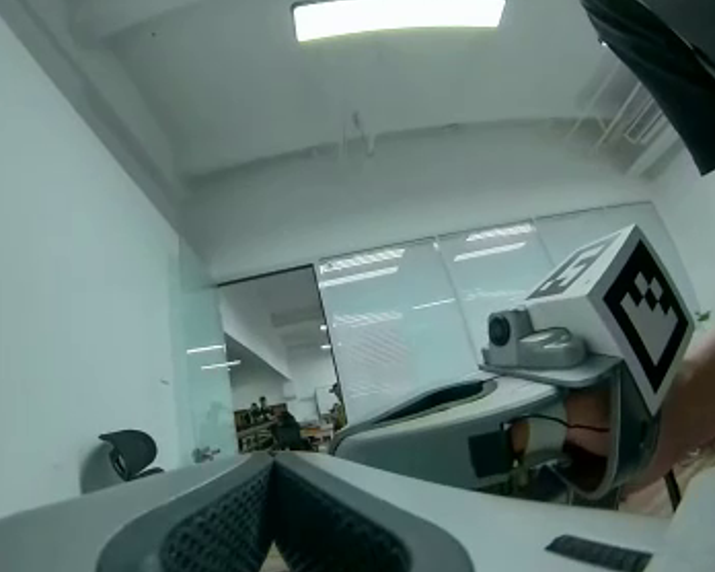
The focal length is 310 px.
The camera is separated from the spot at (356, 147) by three hundred five centimetres.
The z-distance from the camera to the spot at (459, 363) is two hundred sixty-three centimetres.
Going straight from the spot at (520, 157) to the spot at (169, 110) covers three hundred forty-seven centimetres.
